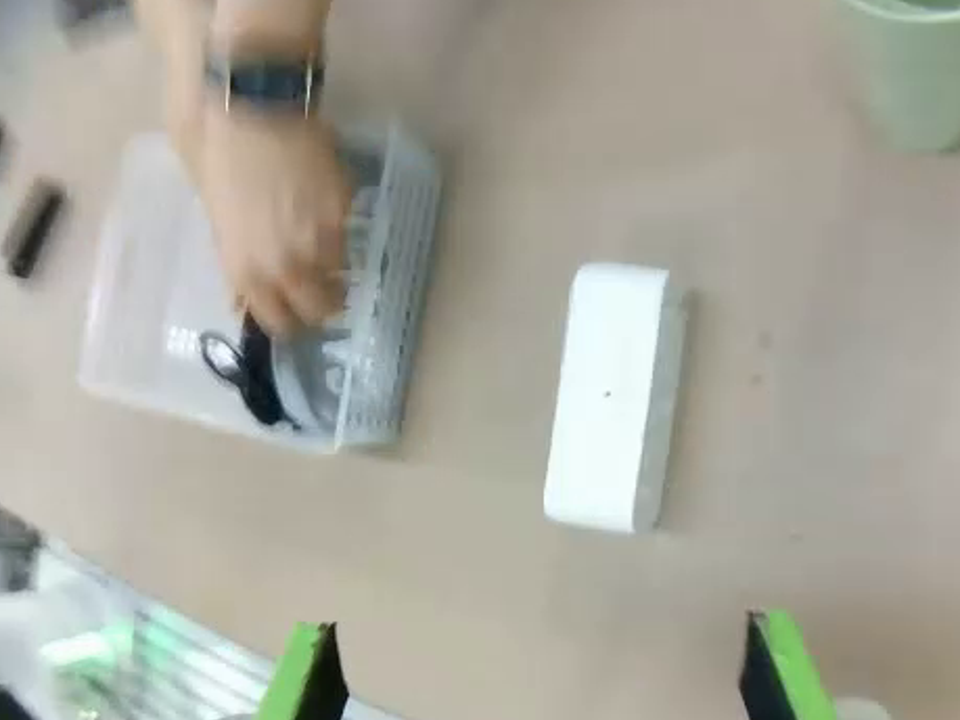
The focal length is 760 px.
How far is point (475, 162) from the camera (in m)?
0.491
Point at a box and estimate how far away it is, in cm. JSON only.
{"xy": [615, 396], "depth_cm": 36.5}
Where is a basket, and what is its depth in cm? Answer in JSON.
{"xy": [147, 294], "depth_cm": 59.6}
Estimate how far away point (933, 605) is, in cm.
35.0
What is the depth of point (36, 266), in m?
0.743
